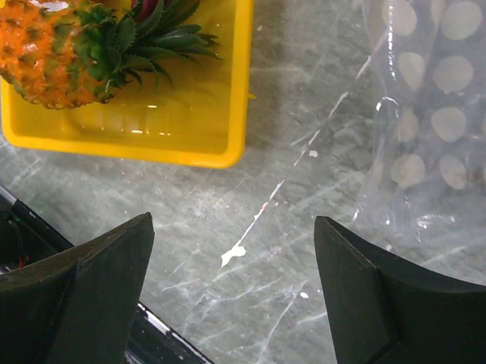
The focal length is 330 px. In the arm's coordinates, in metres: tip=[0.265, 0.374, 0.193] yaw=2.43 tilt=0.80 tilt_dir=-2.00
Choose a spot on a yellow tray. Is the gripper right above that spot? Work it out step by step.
Yellow tray: at (172, 124)
Where the gripper would land: (294, 180)
Offset right in the picture ≈ -0.126 m
Offset up in the picture ≈ 0.055 m
Picture right, in the arm's axes = (cos(yaw), sin(yaw)) = (cos(2.43), sin(2.43)) = (-0.757, 0.653)
Picture up, in the arm's axes = (-sin(yaw), cos(yaw)) = (-0.653, -0.757)
Move = offset right × picture right + offset up × picture up = -0.126 × (-0.757, 0.653) + 0.055 × (-0.653, -0.757) = (0.059, -0.124) m
Target = tip + move = (0.265, 0.374) + (0.059, -0.124) = (0.324, 0.250) m
Length of the move = √(0.059² + (-0.124)²) = 0.137 m
Lined up (within 0.02 m)? 0.137 ≥ 0.02, so no
